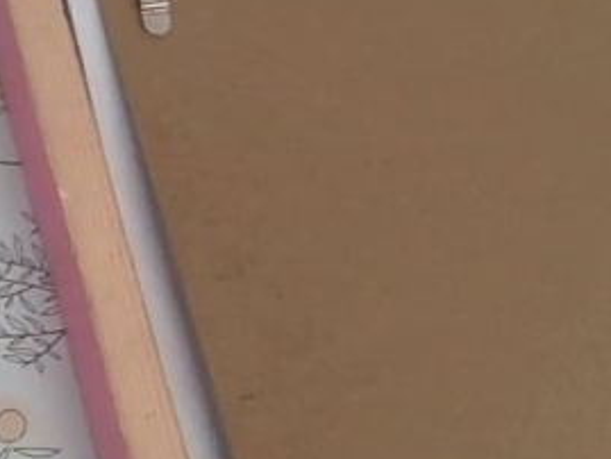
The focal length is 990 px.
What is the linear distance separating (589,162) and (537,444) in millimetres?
97

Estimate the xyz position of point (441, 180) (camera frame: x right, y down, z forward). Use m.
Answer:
(0.039, -0.014, 0.318)

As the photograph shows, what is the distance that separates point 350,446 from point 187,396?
4.6 centimetres

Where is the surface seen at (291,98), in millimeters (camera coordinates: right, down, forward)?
(-5, -38, 301)

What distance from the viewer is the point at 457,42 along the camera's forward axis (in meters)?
0.34

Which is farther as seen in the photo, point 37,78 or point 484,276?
point 484,276

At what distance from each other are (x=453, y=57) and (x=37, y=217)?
15.1 centimetres

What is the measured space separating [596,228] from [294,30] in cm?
11.4

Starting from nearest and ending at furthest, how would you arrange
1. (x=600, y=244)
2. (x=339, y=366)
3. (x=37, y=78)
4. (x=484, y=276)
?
(x=37, y=78)
(x=339, y=366)
(x=484, y=276)
(x=600, y=244)

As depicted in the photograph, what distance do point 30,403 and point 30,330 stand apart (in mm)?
19

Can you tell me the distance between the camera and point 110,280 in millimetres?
239

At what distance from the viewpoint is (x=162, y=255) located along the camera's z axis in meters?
0.27

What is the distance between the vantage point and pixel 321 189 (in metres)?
0.30

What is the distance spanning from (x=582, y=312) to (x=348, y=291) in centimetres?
7.8

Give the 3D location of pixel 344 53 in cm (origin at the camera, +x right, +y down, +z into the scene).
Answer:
(1.0, -5.4, 31.6)

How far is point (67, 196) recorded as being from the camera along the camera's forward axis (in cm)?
24.0

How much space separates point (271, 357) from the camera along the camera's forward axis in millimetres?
269

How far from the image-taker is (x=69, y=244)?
0.782ft

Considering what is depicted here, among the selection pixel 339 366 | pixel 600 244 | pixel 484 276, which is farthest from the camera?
pixel 600 244

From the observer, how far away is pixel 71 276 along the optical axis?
24.1 centimetres

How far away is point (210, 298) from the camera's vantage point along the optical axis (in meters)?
0.27

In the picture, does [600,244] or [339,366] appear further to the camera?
[600,244]
